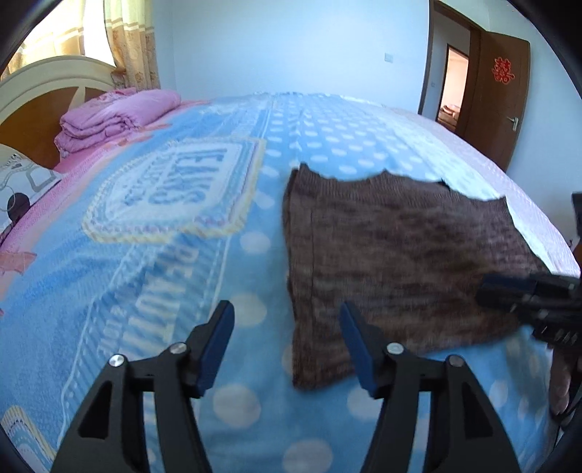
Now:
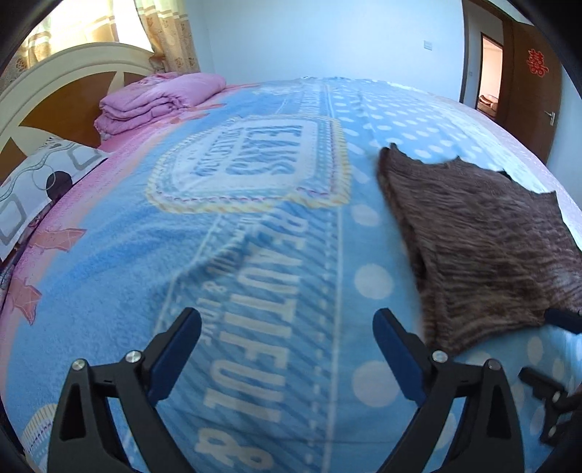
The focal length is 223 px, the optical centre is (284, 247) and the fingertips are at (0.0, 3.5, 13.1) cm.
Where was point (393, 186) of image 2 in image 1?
[291, 209]
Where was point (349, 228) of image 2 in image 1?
[233, 257]
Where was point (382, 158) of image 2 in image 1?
[291, 180]
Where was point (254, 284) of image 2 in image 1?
[146, 309]
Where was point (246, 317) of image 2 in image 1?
[137, 336]
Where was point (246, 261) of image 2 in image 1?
[144, 289]
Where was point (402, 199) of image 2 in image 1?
[294, 223]
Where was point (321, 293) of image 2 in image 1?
[194, 319]
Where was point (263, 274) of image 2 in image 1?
[154, 301]
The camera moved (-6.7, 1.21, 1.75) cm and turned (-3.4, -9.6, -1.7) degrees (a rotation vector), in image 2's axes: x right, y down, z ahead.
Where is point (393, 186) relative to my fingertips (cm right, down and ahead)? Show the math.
Same point in image 1: (291, 209)
Lens distortion: too large to triangulate
Depth ≈ 21.8 cm
Right of the camera ≈ 12.1 cm
Down from the camera ≈ -6.8 cm
Offset = (right, down, depth) - fingertips = (12.1, -6.8, 21.8) - (0.0, 3.5, 13.1) = (12.1, -10.3, 8.7) cm
Between the fingers? no
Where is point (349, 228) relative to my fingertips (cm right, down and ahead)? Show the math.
Same point in image 1: (233, 257)
Lens distortion: small
With the camera's turn undone = (233, 257) rotated by (3.4, 9.6, 1.7) degrees = (271, 243)
Parallax in x = 271 - 349 = -78 px
Pixels from centre = 271 - 284 = -13 px
Depth = (focal length · move right - pixels from centre · move ahead) / parallax = (223 · (-6.7) - (-13) · 1.75) / (-78) = (-1494.1 - (-22.75)) / (-78) = -1471.35 / (-78) = 18.9 cm
Right of the camera ≈ 5.6 cm
Down from the camera ≈ -1.7 cm
Offset = (right, down, depth) - fingertips = (5.6, -1.7, 18.9) - (0.0, 3.5, 13.1) = (5.6, -5.2, 5.8) cm
Between the fingers? no
